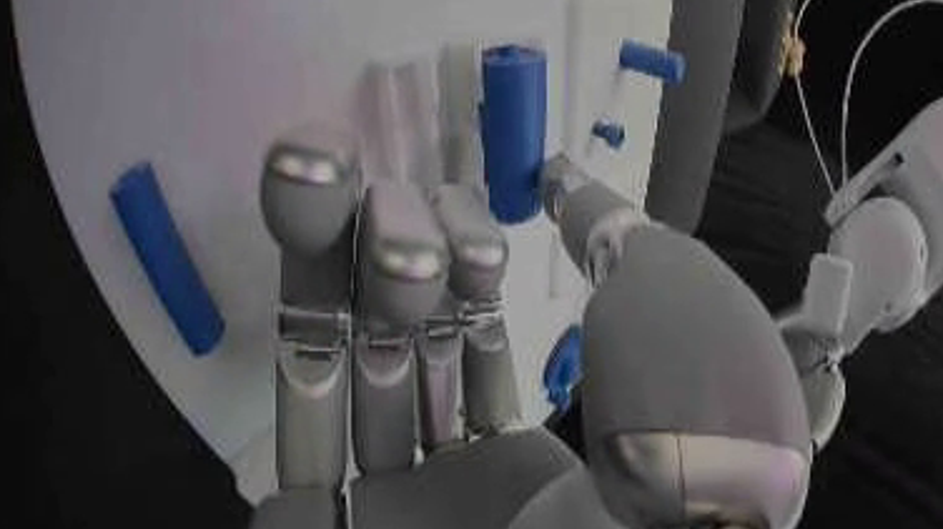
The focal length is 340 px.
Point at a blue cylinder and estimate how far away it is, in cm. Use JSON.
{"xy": [515, 76], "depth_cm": 11.7}
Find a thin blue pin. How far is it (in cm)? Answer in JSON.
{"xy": [648, 61], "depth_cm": 18.9}
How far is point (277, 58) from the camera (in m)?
0.081
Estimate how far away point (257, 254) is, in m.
0.094
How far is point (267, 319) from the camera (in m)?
0.103
